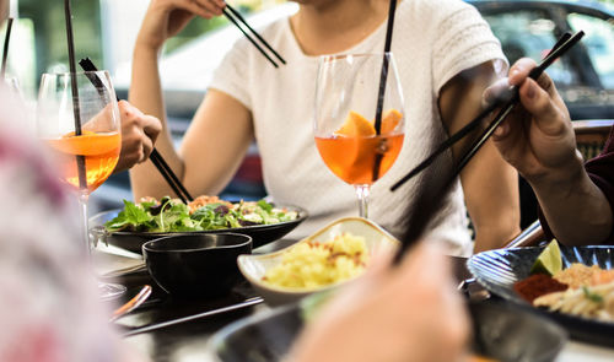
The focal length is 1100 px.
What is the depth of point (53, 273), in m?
0.651
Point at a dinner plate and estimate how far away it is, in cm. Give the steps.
Pixel: (149, 236)
Opposite edges: (92, 233), (306, 216)
Span in pixels = √((306 − 92)² + (233 − 216)²) = 215 px
Real span ≈ 24.9 cm
Distance = focal length × real span / span in pixels = 1100 × 24.9 / 215 = 127.4 cm
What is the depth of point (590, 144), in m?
1.695
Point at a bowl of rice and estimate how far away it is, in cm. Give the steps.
Pixel: (316, 260)
Opposite edges: (252, 285), (389, 234)
Span in pixels = √((389 − 252)² + (285 − 234)²) = 146 px
Real span ≈ 12.9 cm
Distance = focal length × real span / span in pixels = 1100 × 12.9 / 146 = 97.2 cm
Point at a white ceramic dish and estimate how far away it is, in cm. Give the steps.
Pixel: (322, 236)
Opposite edges: (251, 282), (382, 228)
Span in pixels = √((382 − 251)² + (282 − 228)²) = 142 px
Real span ≈ 13.5 cm
Distance = focal length × real span / span in pixels = 1100 × 13.5 / 142 = 104.6 cm
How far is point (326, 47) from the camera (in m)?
1.764
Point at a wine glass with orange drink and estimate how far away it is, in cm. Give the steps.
Pixel: (81, 135)
Opposite edges: (71, 74), (106, 297)
Span in pixels = √((106 − 71)² + (297 − 74)²) = 226 px
Real span ≈ 23.3 cm
Distance = focal length × real span / span in pixels = 1100 × 23.3 / 226 = 113.4 cm
